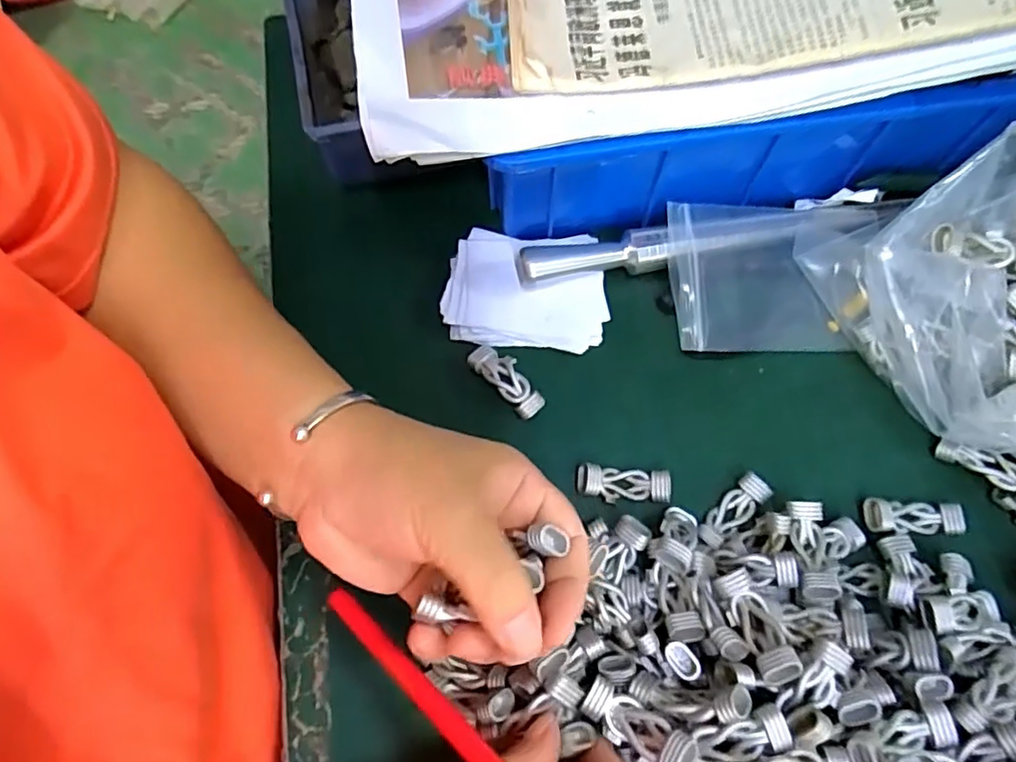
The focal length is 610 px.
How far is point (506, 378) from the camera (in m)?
0.31
